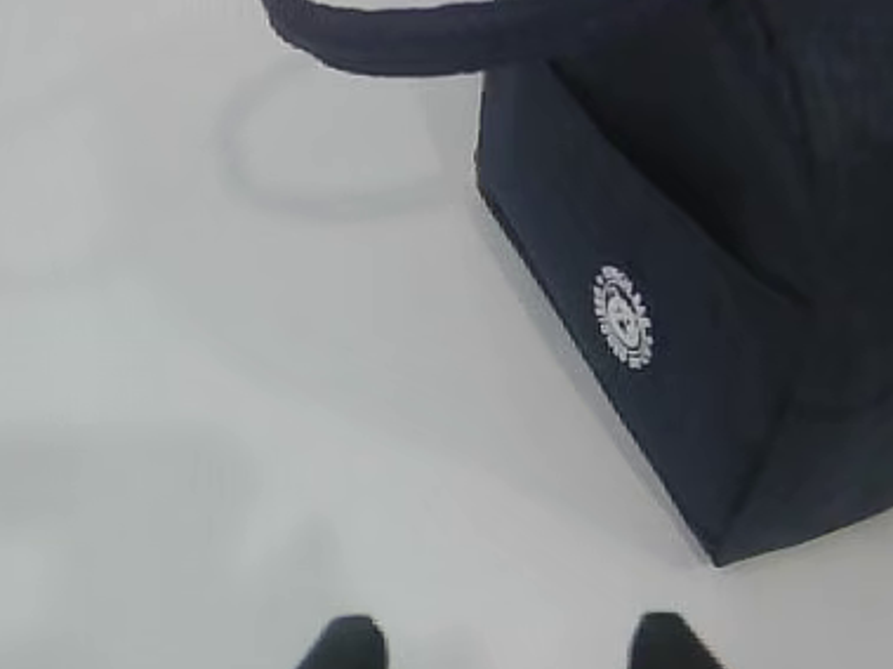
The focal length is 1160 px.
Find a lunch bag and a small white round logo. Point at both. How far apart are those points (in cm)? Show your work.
Lunch bag: at (814, 114), depth ≈ 26.7 cm
Small white round logo: at (625, 319), depth ≈ 38.1 cm
Difference in the image plane ≈ 4.9 cm
Depth difference = 38.1 − 26.7 = 11.4 cm
Total distance = √(difference in the image plane² + depth difference²) = √(4.9² + 11.4²) = 12.4 cm
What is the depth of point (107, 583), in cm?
40.1
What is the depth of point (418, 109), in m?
0.544
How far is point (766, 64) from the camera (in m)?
0.270
